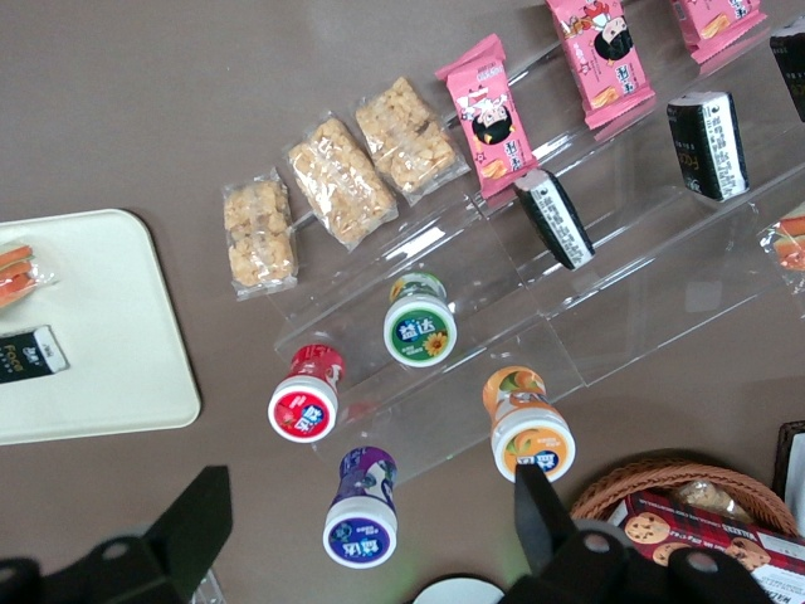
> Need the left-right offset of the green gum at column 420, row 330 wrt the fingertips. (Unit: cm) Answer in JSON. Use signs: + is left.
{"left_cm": -1.8}
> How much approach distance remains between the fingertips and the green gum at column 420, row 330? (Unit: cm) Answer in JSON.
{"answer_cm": 21.4}
